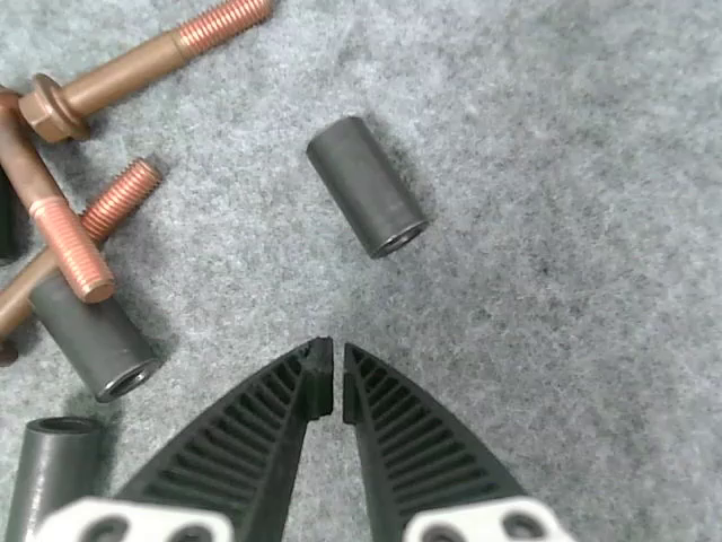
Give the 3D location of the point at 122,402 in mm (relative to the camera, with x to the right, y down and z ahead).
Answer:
(-70, 37, 144)

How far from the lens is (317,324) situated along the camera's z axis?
14.1 cm

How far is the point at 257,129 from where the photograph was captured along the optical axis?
0.488 feet

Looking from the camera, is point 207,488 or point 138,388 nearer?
point 207,488

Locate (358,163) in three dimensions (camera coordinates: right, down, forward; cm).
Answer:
(-0.3, -2.7, 12.9)

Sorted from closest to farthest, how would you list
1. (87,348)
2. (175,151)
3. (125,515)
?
(125,515) < (87,348) < (175,151)

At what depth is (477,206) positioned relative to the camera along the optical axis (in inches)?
5.53

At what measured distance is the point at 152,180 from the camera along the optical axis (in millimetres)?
146

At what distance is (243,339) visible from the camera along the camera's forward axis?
0.143 m

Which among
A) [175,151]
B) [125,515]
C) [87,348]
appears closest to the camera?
[125,515]

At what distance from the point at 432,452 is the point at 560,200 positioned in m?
0.081

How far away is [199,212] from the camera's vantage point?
14.8 cm

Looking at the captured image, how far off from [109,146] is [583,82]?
13.8 cm

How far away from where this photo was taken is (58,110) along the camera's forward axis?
5.47 inches

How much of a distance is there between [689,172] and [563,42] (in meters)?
0.049

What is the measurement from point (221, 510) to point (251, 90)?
4.55 inches

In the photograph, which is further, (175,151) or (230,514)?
(175,151)

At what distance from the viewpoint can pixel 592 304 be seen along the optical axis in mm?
135

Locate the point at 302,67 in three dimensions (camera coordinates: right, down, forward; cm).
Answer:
(-2.0, -6.0, 14.9)

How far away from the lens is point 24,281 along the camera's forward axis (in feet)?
0.455

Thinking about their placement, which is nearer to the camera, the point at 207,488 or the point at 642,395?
the point at 207,488

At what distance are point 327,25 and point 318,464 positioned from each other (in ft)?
0.409

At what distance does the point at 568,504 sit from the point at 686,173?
3.63 inches
